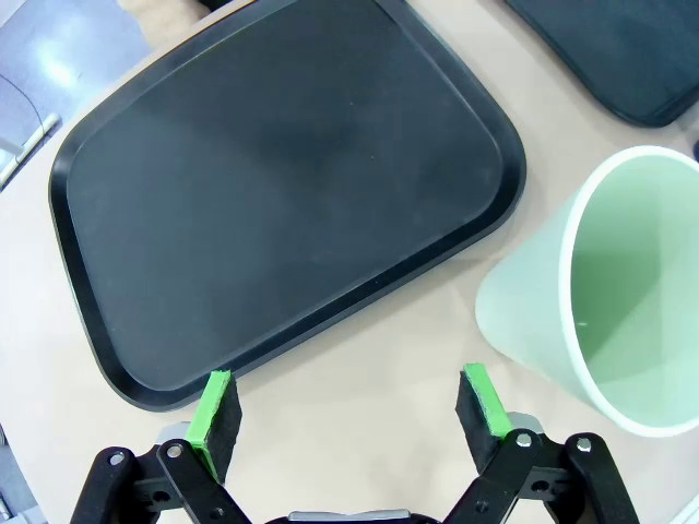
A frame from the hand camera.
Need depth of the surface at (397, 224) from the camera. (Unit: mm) 256 mm.
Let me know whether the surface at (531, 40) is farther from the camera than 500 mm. No.
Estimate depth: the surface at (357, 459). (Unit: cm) 24.2 cm.
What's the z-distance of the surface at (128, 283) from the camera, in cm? 27.1 cm.
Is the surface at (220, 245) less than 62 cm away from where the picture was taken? Yes.
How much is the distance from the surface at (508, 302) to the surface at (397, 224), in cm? 11.5 cm.
